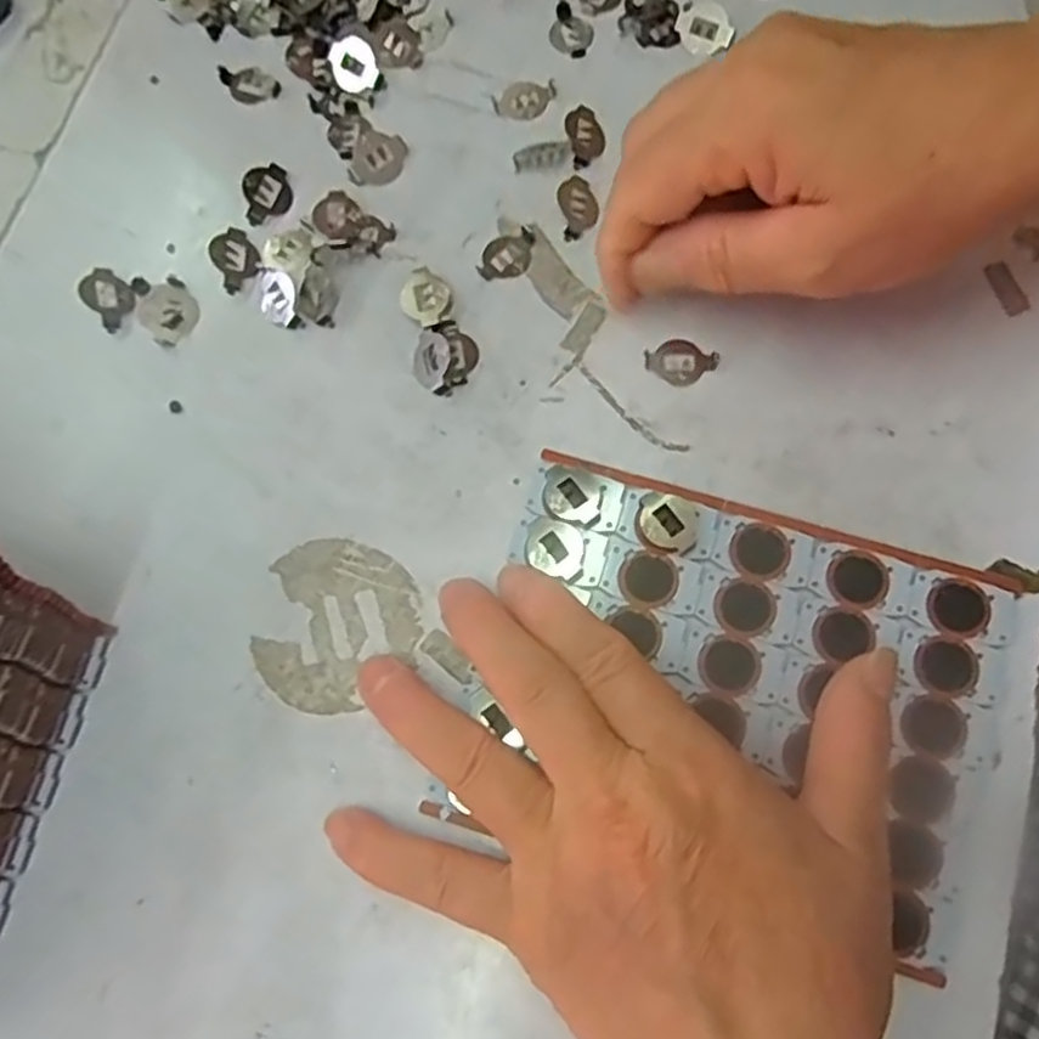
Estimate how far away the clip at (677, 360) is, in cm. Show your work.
Endpoints: (645, 351), (702, 376)
Actual span ≈ 2.1 cm
Span in pixels = √((702 - 645)² + (376 - 351)²) = 62 px
Focal length ≈ 780 px
Depth = focal length × actual span / span in pixels = 780 × 2.1 / 62 = 26.4 cm
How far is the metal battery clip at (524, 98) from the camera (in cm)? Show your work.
Endpoints: (493, 99), (553, 99)
Actual span ≈ 2.2 cm
Span in pixels = 553 - 493 = 60 px
Depth = focal length × actual span / span in pixels = 780 × 2.2 / 60 = 28.6 cm
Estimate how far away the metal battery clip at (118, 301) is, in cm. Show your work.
Endpoints: (144, 280), (106, 331)
Actual span ≈ 2.1 cm
Span in pixels = √((144 - 106)² + (331 - 280)²) = 64 px
Depth = focal length × actual span / span in pixels = 780 × 2.1 / 64 = 25.6 cm
